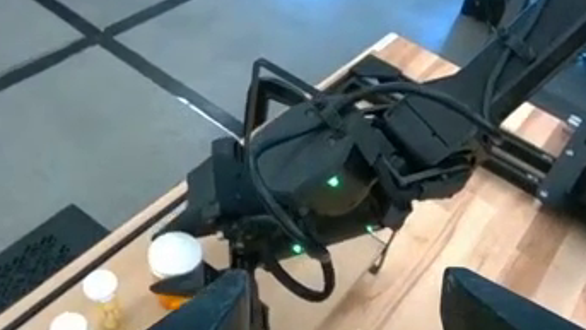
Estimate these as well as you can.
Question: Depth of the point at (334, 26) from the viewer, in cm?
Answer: 253

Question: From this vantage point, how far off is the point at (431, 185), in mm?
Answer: 383

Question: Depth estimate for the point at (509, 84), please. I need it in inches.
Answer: 15

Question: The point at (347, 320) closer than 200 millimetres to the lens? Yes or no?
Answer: No

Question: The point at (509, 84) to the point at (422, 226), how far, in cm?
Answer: 31

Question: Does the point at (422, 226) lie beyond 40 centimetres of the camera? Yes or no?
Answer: Yes

